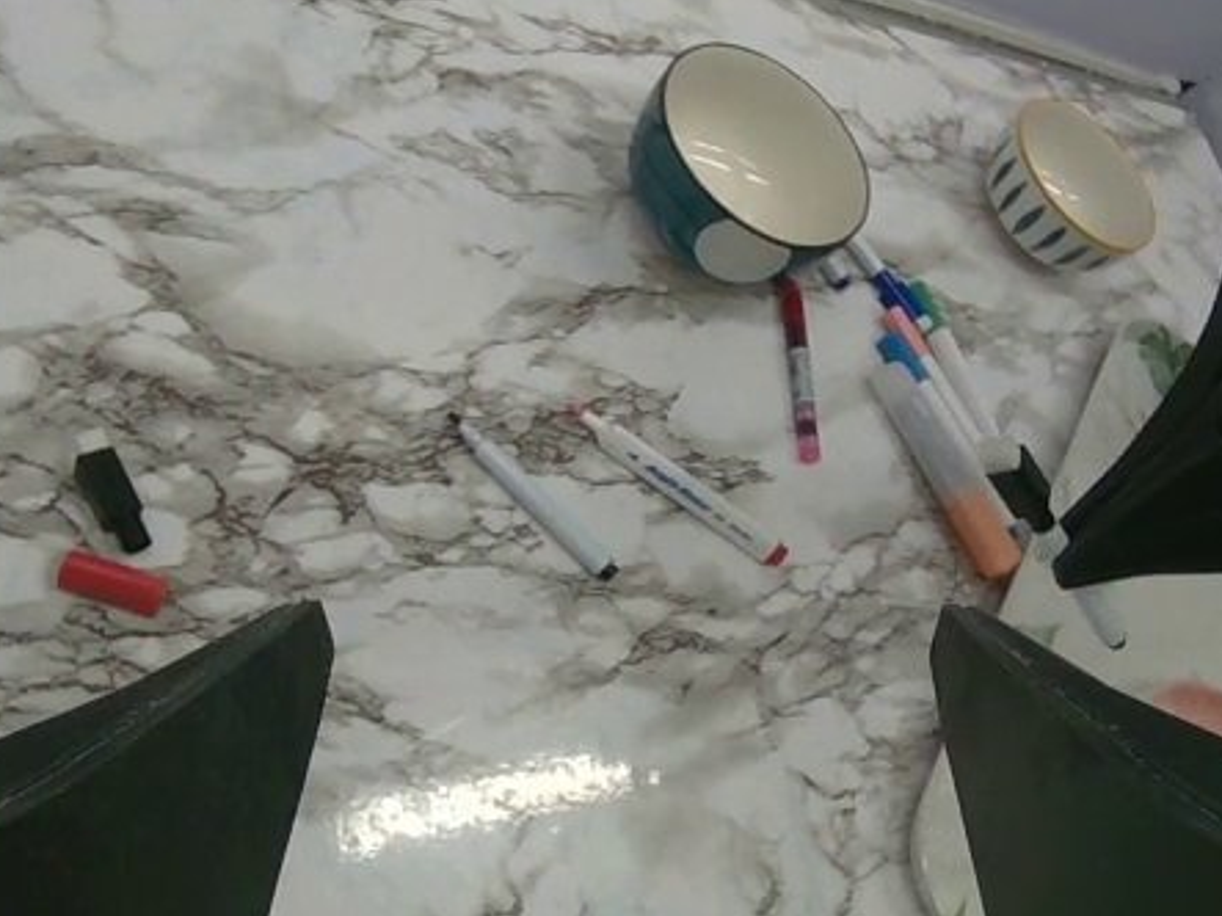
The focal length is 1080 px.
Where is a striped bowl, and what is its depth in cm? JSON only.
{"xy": [1068, 194], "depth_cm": 63.1}
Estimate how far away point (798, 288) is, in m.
0.54
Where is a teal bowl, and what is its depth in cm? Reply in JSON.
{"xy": [751, 180], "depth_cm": 47.5}
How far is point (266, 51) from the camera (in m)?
0.45
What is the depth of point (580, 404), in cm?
45.5
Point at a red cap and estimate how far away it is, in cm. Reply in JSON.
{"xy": [89, 575], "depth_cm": 32.8}
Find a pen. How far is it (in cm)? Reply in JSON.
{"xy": [566, 531], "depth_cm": 41.9}
